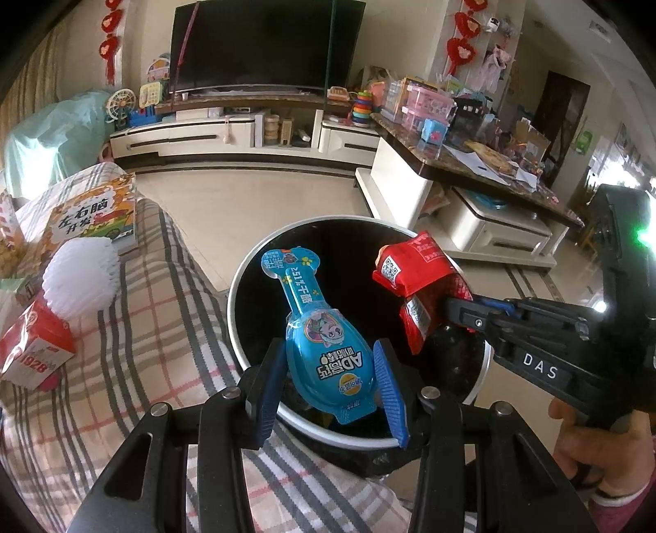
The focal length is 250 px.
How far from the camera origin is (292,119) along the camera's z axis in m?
1.299

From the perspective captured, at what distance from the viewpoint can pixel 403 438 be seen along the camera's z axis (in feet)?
0.209

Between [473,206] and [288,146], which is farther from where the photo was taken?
[288,146]

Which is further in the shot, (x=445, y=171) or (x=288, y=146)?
(x=288, y=146)

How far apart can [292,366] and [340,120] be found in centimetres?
152.2

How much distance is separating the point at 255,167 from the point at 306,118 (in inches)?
17.60

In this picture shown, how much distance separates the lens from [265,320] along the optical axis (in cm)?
18.1

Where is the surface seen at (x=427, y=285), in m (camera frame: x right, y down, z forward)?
(0.061, 0.003, 0.153)

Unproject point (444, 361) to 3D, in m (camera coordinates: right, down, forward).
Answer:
(0.102, 0.072, 0.205)

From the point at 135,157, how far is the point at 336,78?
4.620 feet

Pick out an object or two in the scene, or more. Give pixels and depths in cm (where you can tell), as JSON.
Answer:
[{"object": "blue bottle-shaped package", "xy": [324, 344], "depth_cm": 11.4}, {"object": "TV cabinet", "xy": [235, 131], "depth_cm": 122.1}, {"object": "low marble table", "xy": [469, 176], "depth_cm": 66.4}, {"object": "plaid-covered table", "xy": [123, 369], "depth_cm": 12.2}, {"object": "picture book", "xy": [94, 217]}, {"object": "white mesh ball", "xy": [80, 283]}]

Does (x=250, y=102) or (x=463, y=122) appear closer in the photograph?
(x=463, y=122)

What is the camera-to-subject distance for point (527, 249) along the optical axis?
100.1 centimetres

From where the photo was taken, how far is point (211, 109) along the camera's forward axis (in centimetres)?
112.9

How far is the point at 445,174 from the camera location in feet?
2.172

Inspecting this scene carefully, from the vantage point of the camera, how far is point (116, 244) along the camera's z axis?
17.9 cm

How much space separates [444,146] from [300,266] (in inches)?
36.69

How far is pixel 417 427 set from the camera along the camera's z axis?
64 millimetres
